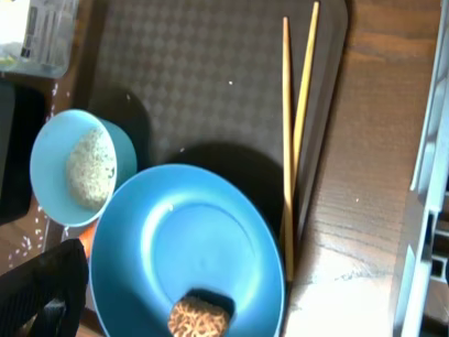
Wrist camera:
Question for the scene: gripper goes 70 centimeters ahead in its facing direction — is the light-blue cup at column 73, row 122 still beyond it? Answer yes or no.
No.
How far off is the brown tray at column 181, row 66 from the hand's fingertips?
About 32.0 centimeters.
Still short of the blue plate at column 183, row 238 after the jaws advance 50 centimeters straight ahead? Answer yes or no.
No.
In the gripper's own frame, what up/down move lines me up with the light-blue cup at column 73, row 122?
Down 7.6 centimeters.
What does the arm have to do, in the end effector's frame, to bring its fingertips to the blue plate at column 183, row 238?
Left 9.1 centimeters, down 17.7 centimeters and forward 22.0 centimeters.
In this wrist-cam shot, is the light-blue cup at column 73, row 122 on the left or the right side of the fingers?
Left.
